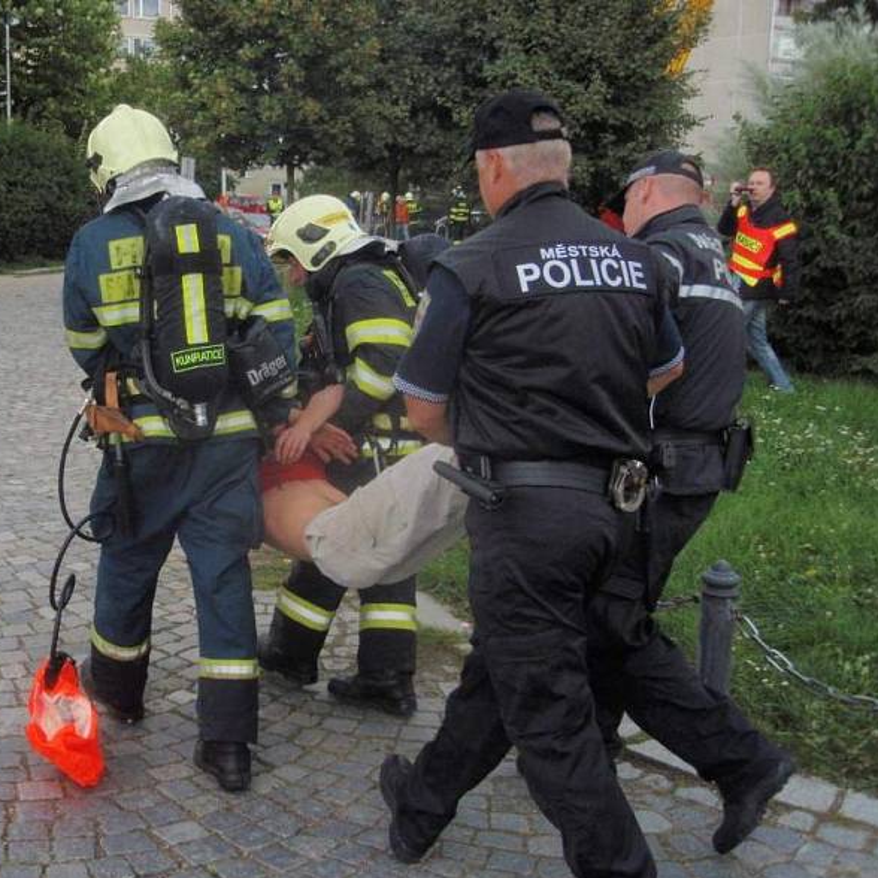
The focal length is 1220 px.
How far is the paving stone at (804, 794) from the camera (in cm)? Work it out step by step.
Endpoints: (784, 787), (837, 800)
Real size ≈ 16.2 cm
Size in pixels = √((837 − 784)² + (800 − 787)²) = 55 px
Depth = focal length × real size ÷ size in pixels = 1220 × 16.2 ÷ 55 = 359.3 cm
